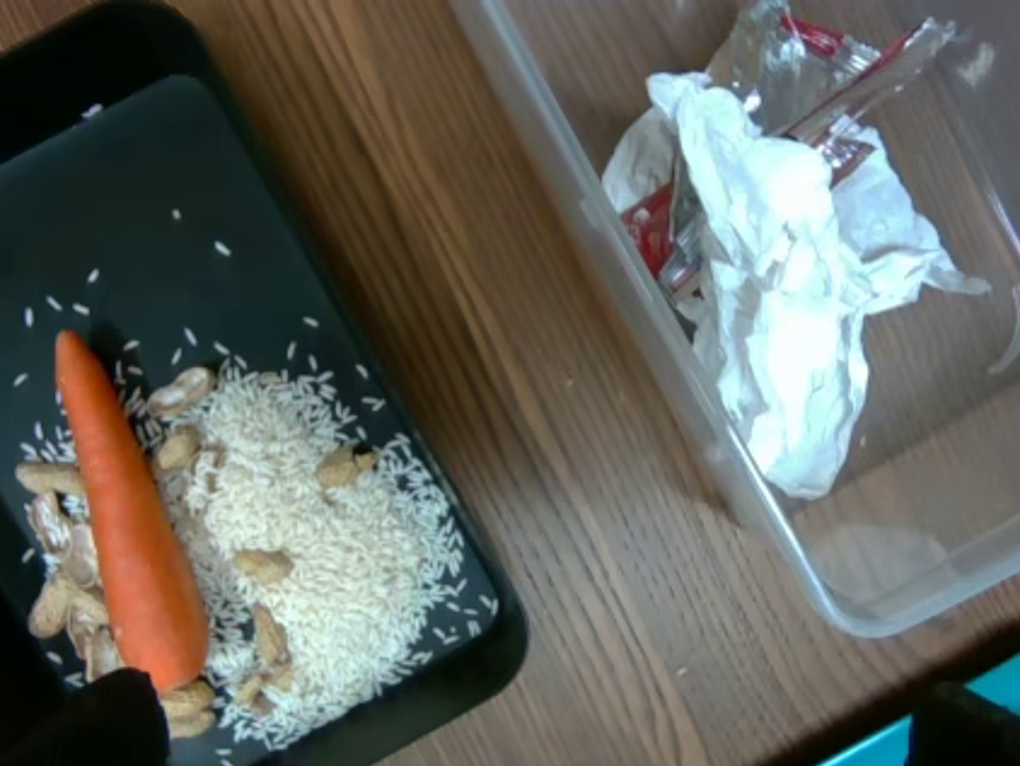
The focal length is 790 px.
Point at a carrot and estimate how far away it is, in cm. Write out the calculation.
Pixel: (158, 617)
Edges: (63, 331), (180, 684)
Span in the image = sqrt((180 - 63)^2 + (684 - 331)^2) = 372 px
Actual span ≈ 13.6 cm
Depth = focal length * actual span / span in the image = 790 * 13.6 / 372 = 28.9 cm
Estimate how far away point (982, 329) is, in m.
0.325
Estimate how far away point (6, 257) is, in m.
0.293
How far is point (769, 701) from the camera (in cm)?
32.9
